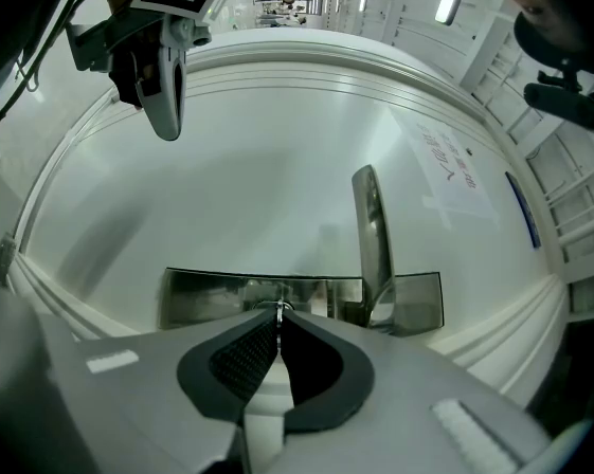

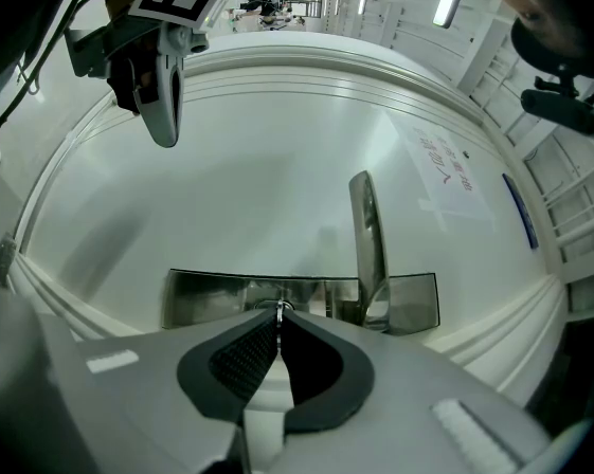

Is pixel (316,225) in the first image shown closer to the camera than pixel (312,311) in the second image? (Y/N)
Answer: N
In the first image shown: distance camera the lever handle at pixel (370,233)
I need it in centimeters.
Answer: around 11.5 cm
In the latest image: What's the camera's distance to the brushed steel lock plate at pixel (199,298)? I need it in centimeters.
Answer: around 14.9 cm
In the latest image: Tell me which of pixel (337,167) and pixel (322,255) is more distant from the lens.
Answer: pixel (337,167)
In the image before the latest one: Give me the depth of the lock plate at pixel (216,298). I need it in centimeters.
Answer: around 14.6 cm
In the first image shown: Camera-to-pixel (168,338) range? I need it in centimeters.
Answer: around 5.9 cm
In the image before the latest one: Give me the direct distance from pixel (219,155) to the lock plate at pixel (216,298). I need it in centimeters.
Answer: around 20.5 cm
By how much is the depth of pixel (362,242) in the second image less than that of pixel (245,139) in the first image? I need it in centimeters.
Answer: 10.6 cm
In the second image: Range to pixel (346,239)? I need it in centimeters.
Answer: around 18.8 cm
